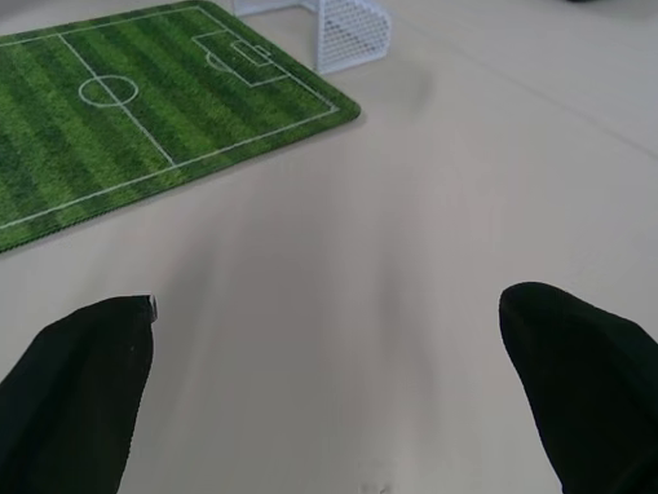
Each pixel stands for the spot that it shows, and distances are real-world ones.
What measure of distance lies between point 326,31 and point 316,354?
0.215 metres

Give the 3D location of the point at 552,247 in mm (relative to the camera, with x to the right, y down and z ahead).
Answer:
(100, 0, 233)

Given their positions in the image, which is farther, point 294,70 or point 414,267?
point 294,70

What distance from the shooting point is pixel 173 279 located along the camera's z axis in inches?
7.91

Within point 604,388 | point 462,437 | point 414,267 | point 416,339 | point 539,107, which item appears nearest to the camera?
point 604,388

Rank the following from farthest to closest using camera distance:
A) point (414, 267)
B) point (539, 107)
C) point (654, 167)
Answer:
point (539, 107) → point (654, 167) → point (414, 267)

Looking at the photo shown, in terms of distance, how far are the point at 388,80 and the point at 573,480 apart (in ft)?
0.953

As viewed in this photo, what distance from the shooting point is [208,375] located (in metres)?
0.172

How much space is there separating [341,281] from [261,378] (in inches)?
2.13

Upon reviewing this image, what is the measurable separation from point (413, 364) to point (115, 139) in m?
0.188

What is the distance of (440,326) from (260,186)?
10.8 cm

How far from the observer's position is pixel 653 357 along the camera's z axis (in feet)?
0.229

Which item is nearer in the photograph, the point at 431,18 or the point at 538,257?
the point at 538,257

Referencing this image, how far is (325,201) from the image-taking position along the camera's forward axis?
0.243 m

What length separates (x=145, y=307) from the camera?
0.084 metres

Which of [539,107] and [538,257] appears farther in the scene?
[539,107]

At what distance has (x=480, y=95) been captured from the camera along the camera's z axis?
0.330m

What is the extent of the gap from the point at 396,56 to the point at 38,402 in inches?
13.52

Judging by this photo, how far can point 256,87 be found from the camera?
31.0cm

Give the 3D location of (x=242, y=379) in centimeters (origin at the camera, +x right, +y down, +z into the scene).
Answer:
(-3.0, 4.5, 17.3)

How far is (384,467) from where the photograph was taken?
0.155 meters

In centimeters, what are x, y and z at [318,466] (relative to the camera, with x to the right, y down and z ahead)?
(-0.3, 6.7, 15.4)

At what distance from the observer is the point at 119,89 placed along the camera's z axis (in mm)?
295
